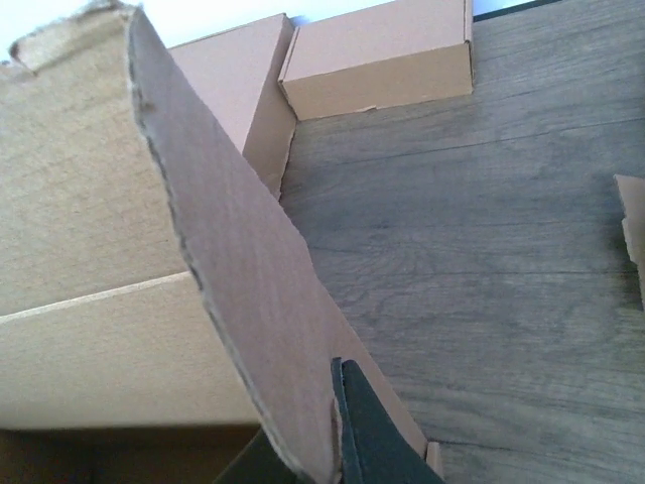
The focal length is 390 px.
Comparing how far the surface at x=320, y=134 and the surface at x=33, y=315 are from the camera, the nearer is the surface at x=33, y=315.
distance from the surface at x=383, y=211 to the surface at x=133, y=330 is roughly 9 inches
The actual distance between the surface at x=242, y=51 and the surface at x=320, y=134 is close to 5 inches.
